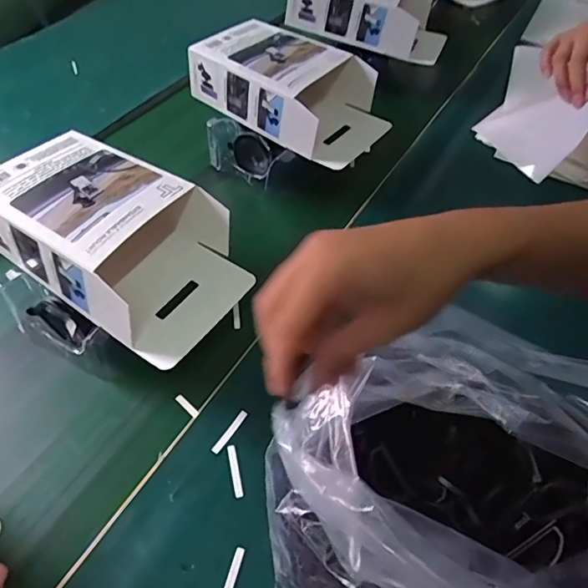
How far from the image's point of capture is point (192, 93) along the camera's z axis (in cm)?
70.3

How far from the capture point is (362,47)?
2.663 ft

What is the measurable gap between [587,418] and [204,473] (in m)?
0.317

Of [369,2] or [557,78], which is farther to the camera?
[369,2]

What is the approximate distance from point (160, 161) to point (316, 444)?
1.844 feet

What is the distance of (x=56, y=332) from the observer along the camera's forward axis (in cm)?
50.1

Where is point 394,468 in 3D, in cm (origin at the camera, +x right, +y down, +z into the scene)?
(8.1, 14.1, 40.1)

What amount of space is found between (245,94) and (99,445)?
1.493 ft

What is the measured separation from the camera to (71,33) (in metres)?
0.944

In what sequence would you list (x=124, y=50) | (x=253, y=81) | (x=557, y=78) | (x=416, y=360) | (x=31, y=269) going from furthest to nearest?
(x=124, y=50), (x=557, y=78), (x=253, y=81), (x=31, y=269), (x=416, y=360)

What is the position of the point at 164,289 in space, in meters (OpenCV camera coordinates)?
(-0.139, -0.005, 0.532)

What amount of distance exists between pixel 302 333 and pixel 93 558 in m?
0.280

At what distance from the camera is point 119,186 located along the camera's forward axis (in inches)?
18.52

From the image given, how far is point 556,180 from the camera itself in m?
0.712

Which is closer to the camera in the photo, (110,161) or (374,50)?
(110,161)

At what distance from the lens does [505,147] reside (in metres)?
0.873

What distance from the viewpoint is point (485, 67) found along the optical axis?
3.010ft

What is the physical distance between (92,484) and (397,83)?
80.6 centimetres

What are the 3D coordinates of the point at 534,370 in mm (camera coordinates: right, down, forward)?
(200, 64, 413)

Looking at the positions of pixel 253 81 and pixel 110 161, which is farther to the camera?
pixel 253 81

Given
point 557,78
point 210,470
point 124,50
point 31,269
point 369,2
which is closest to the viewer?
point 210,470

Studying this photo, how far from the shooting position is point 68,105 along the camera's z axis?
2.656ft

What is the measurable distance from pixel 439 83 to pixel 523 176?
40.8cm
